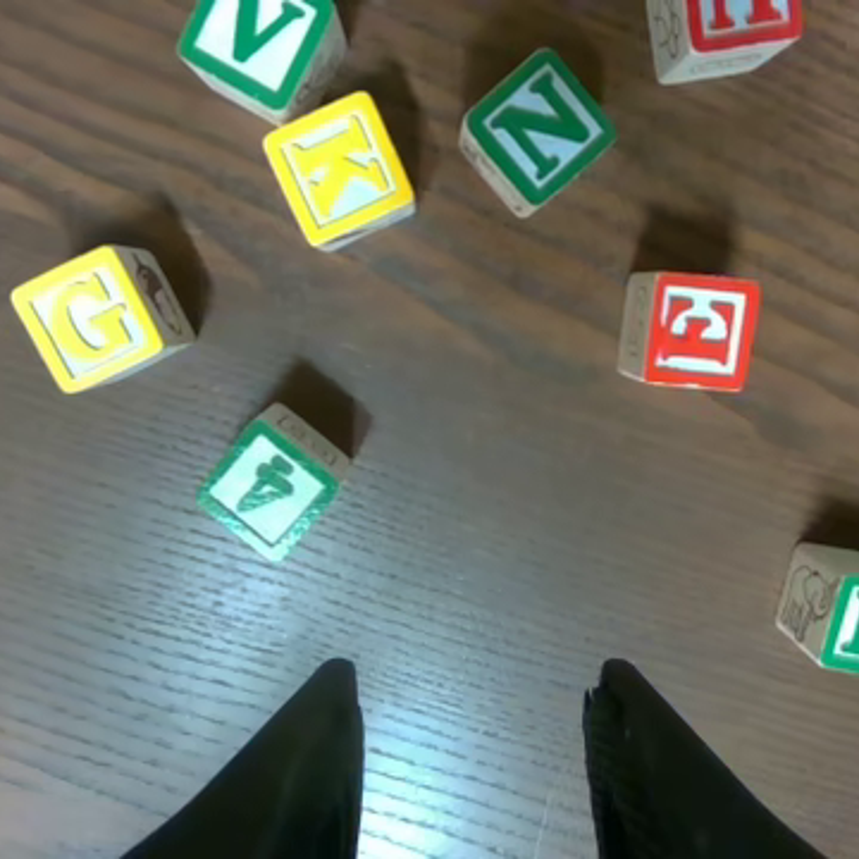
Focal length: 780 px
the yellow cube at (99, 311) breadth (cm): 4
the yellow cube at (99, 311) distance from viewpoint (cm): 20
